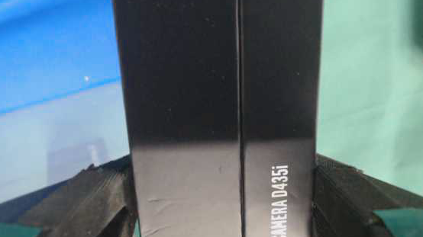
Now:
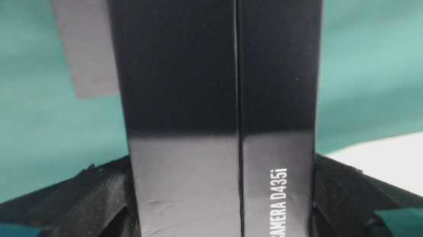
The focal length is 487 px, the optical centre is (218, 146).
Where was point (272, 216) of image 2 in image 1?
moved
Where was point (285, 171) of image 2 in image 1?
moved
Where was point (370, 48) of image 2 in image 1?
hidden
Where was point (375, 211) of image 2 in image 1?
on the gripper
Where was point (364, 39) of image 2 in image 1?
hidden
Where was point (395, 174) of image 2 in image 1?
out of view
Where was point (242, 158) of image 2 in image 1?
moved
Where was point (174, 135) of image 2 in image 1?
moved
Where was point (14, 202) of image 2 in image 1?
on the gripper
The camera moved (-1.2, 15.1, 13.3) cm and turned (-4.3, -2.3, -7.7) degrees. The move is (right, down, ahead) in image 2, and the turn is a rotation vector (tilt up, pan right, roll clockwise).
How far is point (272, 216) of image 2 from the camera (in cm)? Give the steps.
Same point in image 1: it moved, so can't triangulate
Estimated depth ≈ 14.4 cm
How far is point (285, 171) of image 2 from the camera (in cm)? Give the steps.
Same point in image 1: it moved, so can't triangulate
Estimated depth ≈ 13.8 cm
